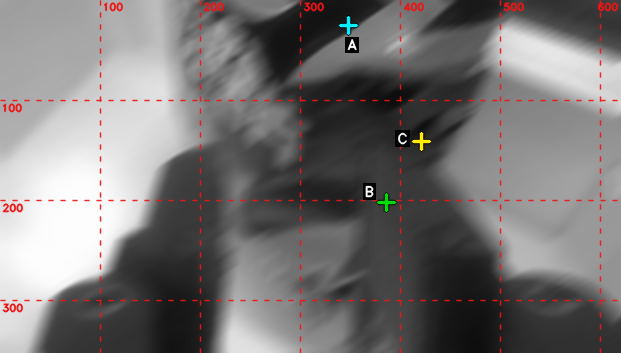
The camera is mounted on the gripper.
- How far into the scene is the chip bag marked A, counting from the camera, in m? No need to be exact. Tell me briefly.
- 0.16 m, roughly.
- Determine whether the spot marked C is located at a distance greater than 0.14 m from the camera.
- Yes
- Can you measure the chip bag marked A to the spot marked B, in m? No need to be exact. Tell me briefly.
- 0.08 m or so.
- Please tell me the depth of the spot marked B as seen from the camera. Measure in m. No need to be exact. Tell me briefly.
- Maybe 0.09 m.
